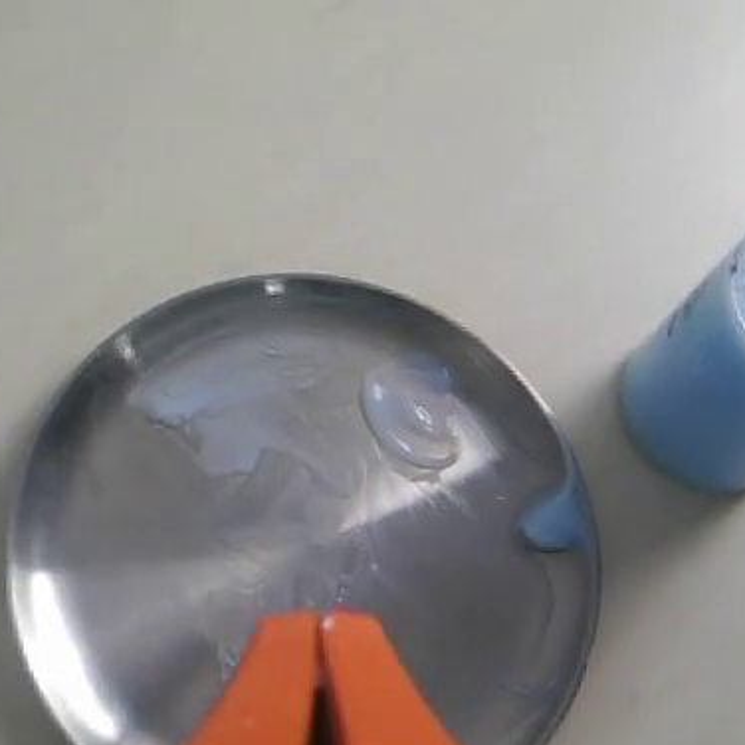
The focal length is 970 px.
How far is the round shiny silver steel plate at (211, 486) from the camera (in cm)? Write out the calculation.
Real size ≈ 25.8 cm
Edges: (10, 535), (592, 520)
Size in the image = √((592 - 10)² + (535 - 520)²) = 582 px
Depth = focal length · real size / size in the image = 970 · 25.8 / 582 = 43.0 cm
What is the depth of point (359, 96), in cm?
53.1
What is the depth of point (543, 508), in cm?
45.1
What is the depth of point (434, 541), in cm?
44.9
